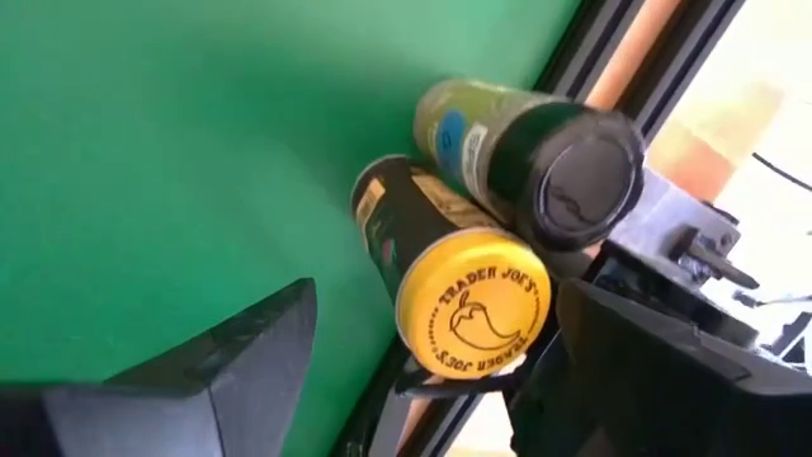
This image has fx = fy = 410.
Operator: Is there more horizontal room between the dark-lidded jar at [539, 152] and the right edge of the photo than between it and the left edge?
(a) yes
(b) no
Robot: (b)
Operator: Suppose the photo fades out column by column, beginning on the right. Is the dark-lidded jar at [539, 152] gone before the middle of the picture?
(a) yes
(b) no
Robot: (a)
